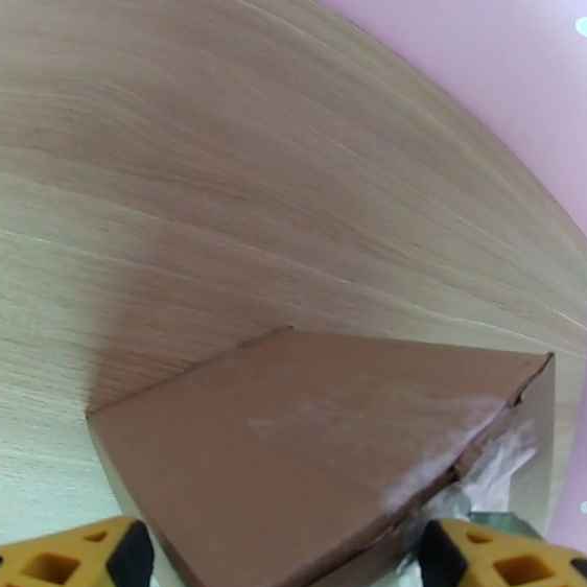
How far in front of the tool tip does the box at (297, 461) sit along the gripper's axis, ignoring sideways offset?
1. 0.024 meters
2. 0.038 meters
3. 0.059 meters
1

